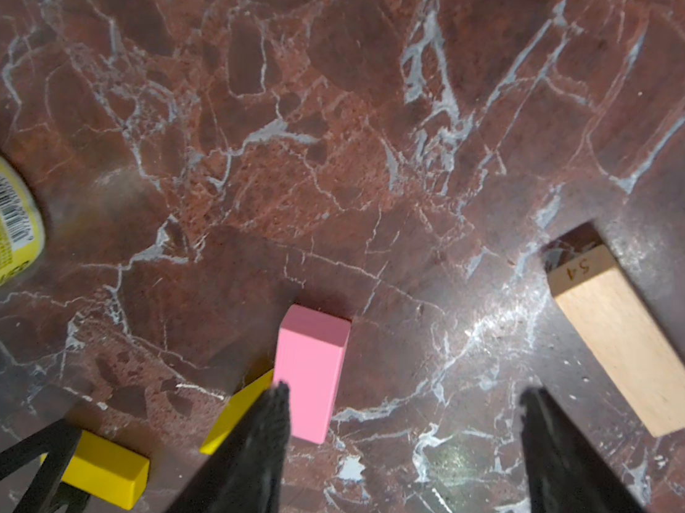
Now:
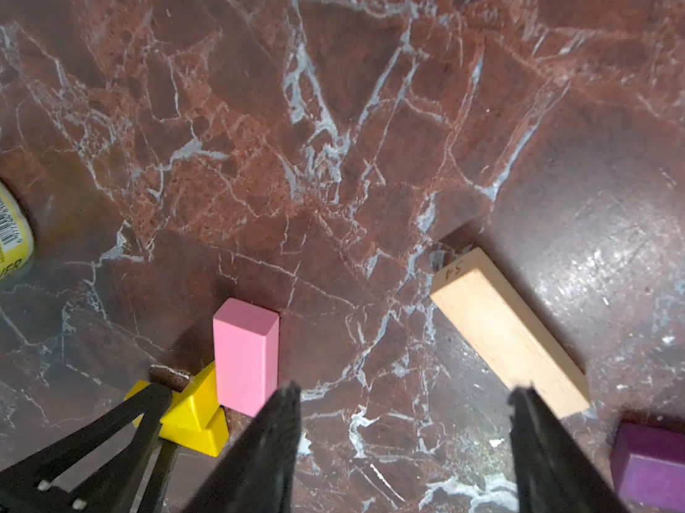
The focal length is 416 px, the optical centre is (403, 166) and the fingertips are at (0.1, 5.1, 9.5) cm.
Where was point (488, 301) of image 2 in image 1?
[621, 303]
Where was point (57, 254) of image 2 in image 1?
[73, 255]
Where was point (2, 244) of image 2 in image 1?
[12, 242]
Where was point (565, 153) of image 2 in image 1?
out of view
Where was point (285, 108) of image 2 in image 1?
[400, 85]
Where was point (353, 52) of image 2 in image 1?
[494, 23]
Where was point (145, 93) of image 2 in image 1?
[224, 64]
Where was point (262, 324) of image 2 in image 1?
[339, 335]
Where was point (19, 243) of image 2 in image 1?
[30, 241]
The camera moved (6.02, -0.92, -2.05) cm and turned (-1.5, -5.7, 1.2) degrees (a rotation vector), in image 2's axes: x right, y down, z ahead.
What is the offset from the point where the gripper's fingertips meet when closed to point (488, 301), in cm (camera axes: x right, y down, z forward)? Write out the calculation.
In image 1: (621, 303)
Lens distortion: small
Corrected for the turn = (621, 303) rotated by (1.5, 5.7, -1.2) degrees = (678, 294)
Parallax in x = 678 − 488 = 190 px
Pixels from centre = 678 − 403 = 275 px
Depth = (focal length × move right − pixels from centre × move ahead) / parallax = (416 × 6.02 − 275 × (-2.05)) / 190 = (2504.32 − (-563.75)) / 190 = 3068.07 / 190 = 16.1 cm
Right of the camera ≈ 3.3 cm
Down from the camera ≈ 4.9 cm
From the fingertips = (right, down, depth) − fingertips = (3.3, 4.9, 16.1) − (0.1, 5.1, 9.5) = (3.2, -0.2, 6.6) cm
Between the fingers? no
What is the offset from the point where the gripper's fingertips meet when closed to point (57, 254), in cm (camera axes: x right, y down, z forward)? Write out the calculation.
In image 1: (73, 255)
Lens distortion: small
Corrected for the turn = (73, 255) rotated by (1.5, 5.7, -1.2) degrees = (139, 244)
Parallax in x = 139 − 57 = 82 px
Pixels from centre = 139 − 403 = -264 px
Depth = (focal length × move right − pixels from centre × move ahead) / parallax = (416 × 6.02 − (-264) × (-2.05)) / 82 = (2504.32 − 541.2) / 82 = 1963.12 / 82 = 23.9 cm
Right of the camera ≈ -19.9 cm
Down from the camera ≈ 4.7 cm
From the fingertips = (right, down, depth) − fingertips = (-19.9, 4.7, 23.9) − (0.1, 5.1, 9.5) = (-20.0, -0.4, 14.4) cm
Between the fingers? no
